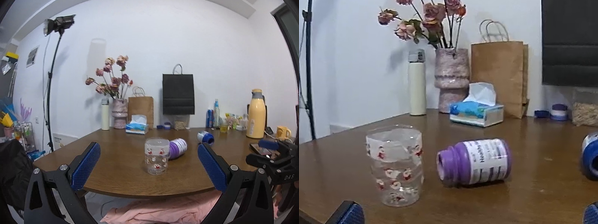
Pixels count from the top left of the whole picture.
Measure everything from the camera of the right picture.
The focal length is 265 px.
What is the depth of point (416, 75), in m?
0.914
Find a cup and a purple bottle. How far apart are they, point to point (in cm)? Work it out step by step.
Cup: at (395, 167), depth ≈ 29.9 cm
Purple bottle: at (474, 163), depth ≈ 36.2 cm
Offset across the image ≈ 9.4 cm
Depth offset = 36.2 − 29.9 = 6.3 cm
Straight-line distance = √(offset across the image² + depth offset²) = √(9.4² + 6.3²) = 11.3 cm
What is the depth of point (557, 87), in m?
0.903
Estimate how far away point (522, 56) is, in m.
0.886
